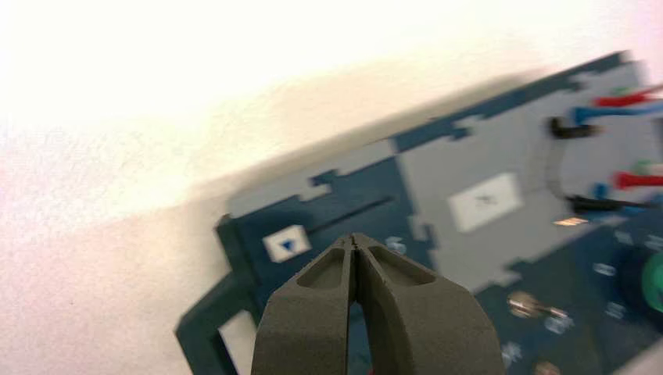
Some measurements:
Confirm or deny: the white label at pixel column 484, row 202 is wider than 2 inches. Return JSON.
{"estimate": false}
